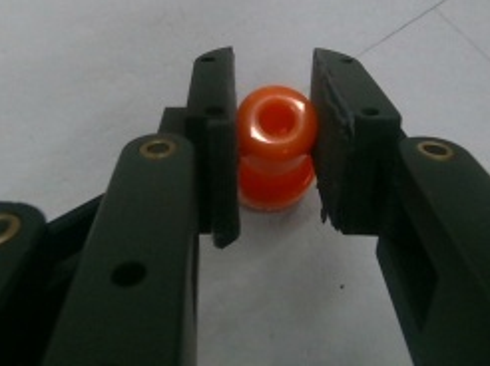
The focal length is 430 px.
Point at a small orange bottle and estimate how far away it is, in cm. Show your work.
Pixel: (275, 116)
Opposite edges: (276, 86), (276, 209)
Size in pixels = 209 − 86 = 123 px
Physical size ≈ 3.1 cm
Distance = focal length × physical size / size in pixels = 430 × 3.1 / 123 = 10.8 cm
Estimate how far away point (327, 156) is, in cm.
9.5
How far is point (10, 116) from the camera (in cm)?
12.9
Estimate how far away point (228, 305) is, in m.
0.11
